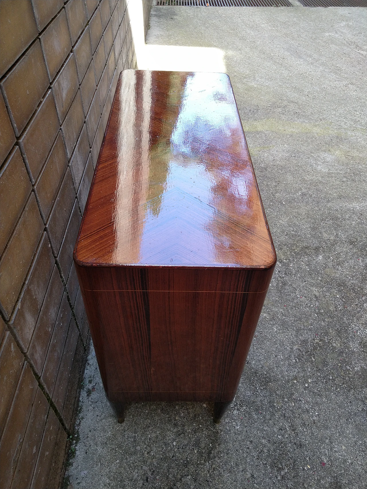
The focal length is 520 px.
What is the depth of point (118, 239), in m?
1.36
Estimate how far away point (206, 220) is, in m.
1.44
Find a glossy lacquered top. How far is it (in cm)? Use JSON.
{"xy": [174, 178], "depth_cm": 157.7}
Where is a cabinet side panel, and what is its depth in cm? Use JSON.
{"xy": [119, 336], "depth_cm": 148.3}
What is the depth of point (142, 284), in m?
1.34
